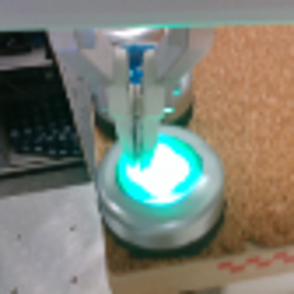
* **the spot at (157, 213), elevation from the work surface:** 3.3 centimeters
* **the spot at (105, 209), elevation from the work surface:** 2.7 centimeters
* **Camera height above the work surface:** 19.1 centimeters
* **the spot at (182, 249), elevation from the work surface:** 0.0 centimeters
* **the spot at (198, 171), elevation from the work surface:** 3.7 centimeters
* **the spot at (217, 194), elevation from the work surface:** 3.1 centimeters
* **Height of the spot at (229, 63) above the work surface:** 0.0 centimeters
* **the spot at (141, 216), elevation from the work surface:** 3.2 centimeters
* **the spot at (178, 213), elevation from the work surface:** 3.3 centimeters
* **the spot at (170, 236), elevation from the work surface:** 2.4 centimeters
